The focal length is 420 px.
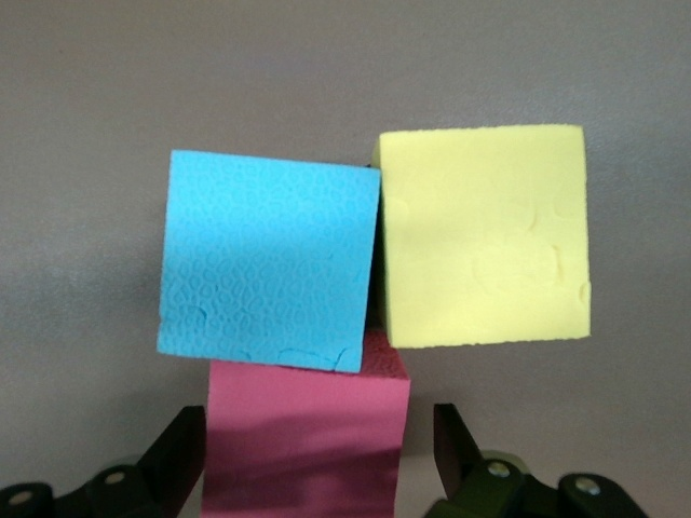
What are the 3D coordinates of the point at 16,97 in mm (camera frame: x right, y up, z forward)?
(-137, 67, 171)

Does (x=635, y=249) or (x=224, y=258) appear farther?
(x=635, y=249)

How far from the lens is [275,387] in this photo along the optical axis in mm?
120

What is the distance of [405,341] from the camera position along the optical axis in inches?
4.70

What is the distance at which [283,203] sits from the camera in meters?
0.11

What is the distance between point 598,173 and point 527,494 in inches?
5.28

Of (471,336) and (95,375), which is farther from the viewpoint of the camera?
(95,375)

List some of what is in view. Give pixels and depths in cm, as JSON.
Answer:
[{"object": "yellow cube", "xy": [485, 233], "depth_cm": 11.6}, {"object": "blue cube", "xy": [269, 259], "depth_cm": 11.5}, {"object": "pink-red cube", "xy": [309, 437], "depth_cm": 12.1}]

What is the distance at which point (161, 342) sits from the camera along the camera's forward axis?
11.7cm

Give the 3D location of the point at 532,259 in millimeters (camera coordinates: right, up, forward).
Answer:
(52, 0, 117)

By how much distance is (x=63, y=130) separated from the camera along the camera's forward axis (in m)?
0.17

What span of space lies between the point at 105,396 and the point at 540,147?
19.5 centimetres

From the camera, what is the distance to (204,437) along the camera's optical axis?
0.15 metres

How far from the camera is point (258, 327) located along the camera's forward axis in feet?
0.38

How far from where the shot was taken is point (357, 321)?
0.383 feet

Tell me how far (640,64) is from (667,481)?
0.18 m

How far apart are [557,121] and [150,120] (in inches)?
6.67
